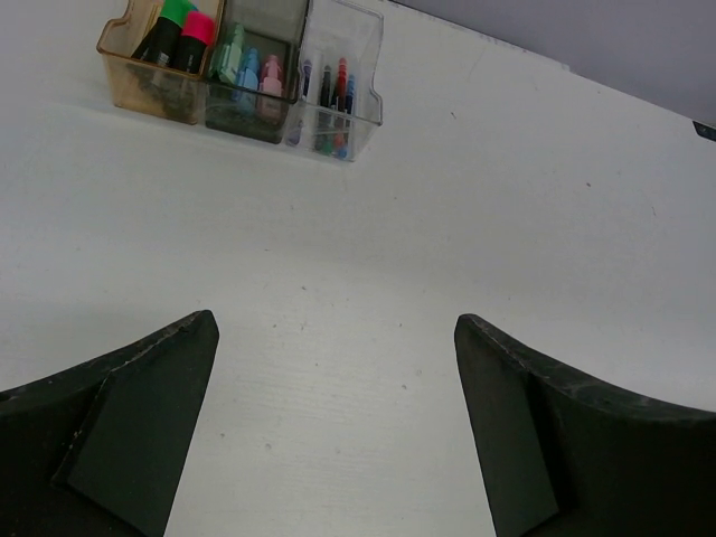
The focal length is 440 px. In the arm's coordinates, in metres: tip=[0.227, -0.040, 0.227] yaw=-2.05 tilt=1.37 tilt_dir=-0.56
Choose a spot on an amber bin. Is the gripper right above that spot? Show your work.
Amber bin: pixel (133, 76)
Spot straight below the gripper: (244, 416)
Offset right in the picture: about -0.129 m
Offset up in the picture: about 0.257 m
Picture right, in the arm's axes = (cos(yaw), sin(yaw)) = (cos(-2.05), sin(-2.05)) = (-0.461, -0.887)
Picture up, in the arm's axes = (-sin(yaw), cos(yaw)) = (0.887, -0.461)
Move = offset right * picture right + offset up * picture up = -0.129 * (-0.461, -0.887) + 0.257 * (0.887, -0.461) = (0.287, -0.004) m
New position = tip + move = (0.227, -0.040) + (0.287, -0.004) = (0.514, -0.044) m
Length of the move = sqrt(0.287^2 + (-0.004)^2) = 0.287 m
Lined up (within 0.02 m)? 0.287 >= 0.02, so no
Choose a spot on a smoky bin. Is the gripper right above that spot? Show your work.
Smoky bin: pixel (260, 119)
Spot straight below the gripper: (244, 416)
Offset right in the picture: about -0.021 m, after correcting for the viewing angle (in raw pixels, the point is right of the landing spot)
Offset up in the picture: about 0.257 m
Picture right, in the arm's axes = (cos(yaw), sin(yaw)) = (cos(-2.05), sin(-2.05)) = (-0.461, -0.887)
Picture up, in the arm's axes = (-sin(yaw), cos(yaw)) = (0.887, -0.461)
Move = offset right * picture right + offset up * picture up = -0.021 * (-0.461, -0.887) + 0.257 * (0.887, -0.461) = (0.238, -0.100) m
New position = tip + move = (0.227, -0.040) + (0.238, -0.100) = (0.465, -0.140) m
Length of the move = sqrt(0.238^2 + (-0.100)^2) = 0.258 m
Lined up (within 0.02 m)? 0.258 >= 0.02, so no
